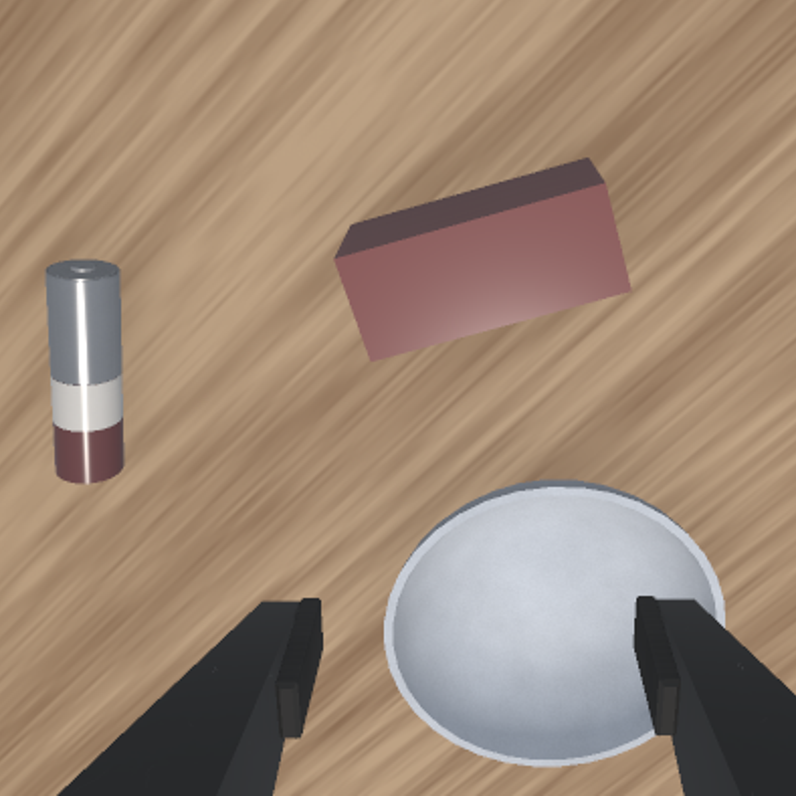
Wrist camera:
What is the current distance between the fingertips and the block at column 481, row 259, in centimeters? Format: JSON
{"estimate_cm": 15.1}

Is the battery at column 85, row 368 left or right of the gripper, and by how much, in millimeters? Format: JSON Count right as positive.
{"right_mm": -121}

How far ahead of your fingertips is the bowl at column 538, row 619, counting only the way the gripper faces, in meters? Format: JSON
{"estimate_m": 0.191}

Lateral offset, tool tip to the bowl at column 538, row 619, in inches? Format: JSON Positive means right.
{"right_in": 0.8}

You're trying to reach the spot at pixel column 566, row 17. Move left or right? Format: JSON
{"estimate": "right"}

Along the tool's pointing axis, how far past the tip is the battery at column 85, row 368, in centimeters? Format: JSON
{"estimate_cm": 16.9}

